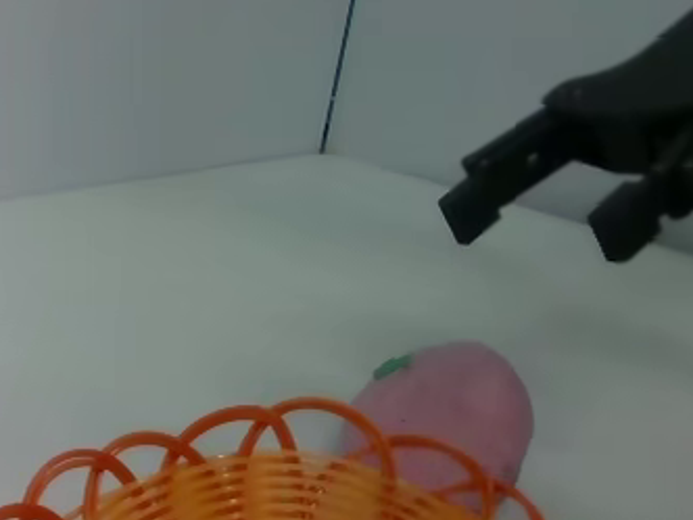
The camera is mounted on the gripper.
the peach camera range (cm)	39.0
